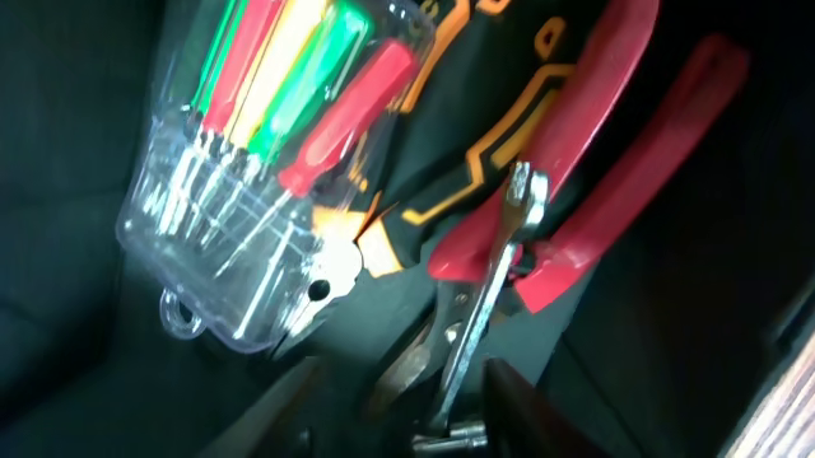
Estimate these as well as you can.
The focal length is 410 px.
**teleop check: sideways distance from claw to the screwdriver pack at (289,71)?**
Something like 3.2 cm left.

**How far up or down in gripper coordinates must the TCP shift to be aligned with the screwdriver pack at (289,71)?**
Move 6.1 cm up.

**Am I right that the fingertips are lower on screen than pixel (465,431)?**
No.

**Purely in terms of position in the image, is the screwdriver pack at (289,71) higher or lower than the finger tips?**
In the image, the screwdriver pack at (289,71) appears higher than the finger tips.

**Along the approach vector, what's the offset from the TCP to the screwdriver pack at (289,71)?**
5.2 cm along the approach axis.

